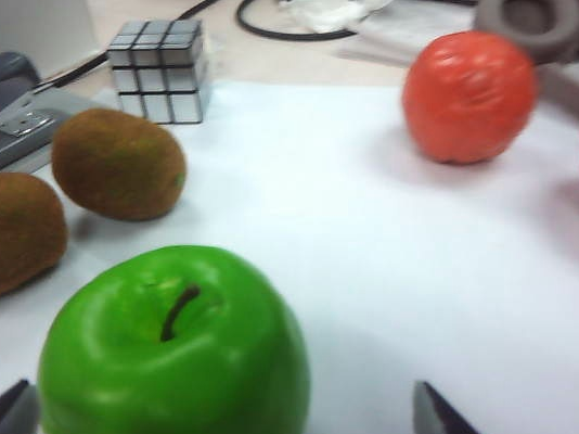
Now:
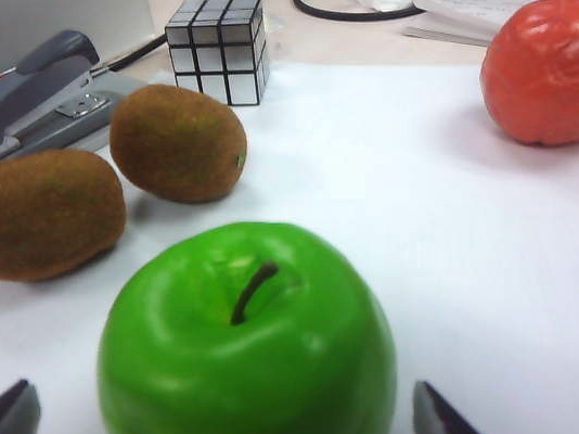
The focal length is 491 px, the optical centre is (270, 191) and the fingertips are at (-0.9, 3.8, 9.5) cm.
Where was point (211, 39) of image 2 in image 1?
[152, 61]
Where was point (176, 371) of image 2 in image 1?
[108, 385]
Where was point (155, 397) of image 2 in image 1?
[89, 409]
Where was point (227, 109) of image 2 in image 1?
[166, 131]
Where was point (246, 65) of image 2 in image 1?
[187, 86]
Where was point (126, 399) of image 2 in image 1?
[62, 412]
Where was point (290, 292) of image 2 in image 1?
[212, 311]
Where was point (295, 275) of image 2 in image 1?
[217, 295]
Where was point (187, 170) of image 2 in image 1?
[127, 191]
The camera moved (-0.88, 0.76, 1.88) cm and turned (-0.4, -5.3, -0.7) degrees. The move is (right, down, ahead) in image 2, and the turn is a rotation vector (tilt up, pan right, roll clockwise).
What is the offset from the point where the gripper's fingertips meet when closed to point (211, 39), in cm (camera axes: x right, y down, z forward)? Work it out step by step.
Same point in image 1: (152, 61)
Lens distortion: small
Corrected for the turn = (152, 61) rotated by (0.4, 5.3, 0.7) degrees = (201, 58)
Parallax in y = 58 − 39 = 19 px
Pixels from centre = 58 − 191 = -133 px
Depth = (focal length × move down − pixels from centre × move ahead) ÷ parallax = (491 × 0.76 − (-133) × 1.88) ÷ 19 = (373.16 − (-250.04)) ÷ 19 = 623.2 ÷ 19 = 32.8 cm
Right of the camera = (x − centre x) × depth ÷ focal length = (211 − 270) × 32.8 ÷ 491 = -3.9 cm
Down from the camera = (y − centre y) × depth ÷ focal length = (39 − 191) × 32.8 ÷ 491 = -10.2 cm
From the fingertips = (right, down, depth) − fingertips = (-3.9, -10.2, 32.8) − (-0.9, 3.8, 9.5) = (-3.0, -14.0, 23.3) cm
Between the fingers? no
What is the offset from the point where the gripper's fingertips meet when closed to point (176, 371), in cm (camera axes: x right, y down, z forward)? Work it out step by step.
Same point in image 1: (108, 385)
Lens distortion: small
Corrected for the turn = (108, 385) rotated by (0.4, 5.3, 0.7) degrees = (155, 374)
Parallax in x = 155 − 176 = -21 px
Pixels from centre = 155 − 270 = -115 px
Depth = (focal length × move right − pixels from centre × move ahead) ÷ parallax = (491 × (-0.88) − (-115) × 1.88) ÷ (-21) = (-432.08 − (-216.2)) ÷ (-21) = -215.88 ÷ (-21) = 10.3 cm
Right of the camera = (x − centre x) × depth ÷ focal length = (176 − 270) × 10.3 ÷ 491 = -2.0 cm
Down from the camera = (y − centre y) × depth ÷ focal length = (371 − 191) × 10.3 ÷ 491 = 3.8 cm
From the fingertips = (right, down, depth) − fingertips = (-2.0, 3.8, 10.3) − (-0.9, 3.8, 9.5) = (-1.1, 0.0, 0.8) cm
Between the fingers? maybe
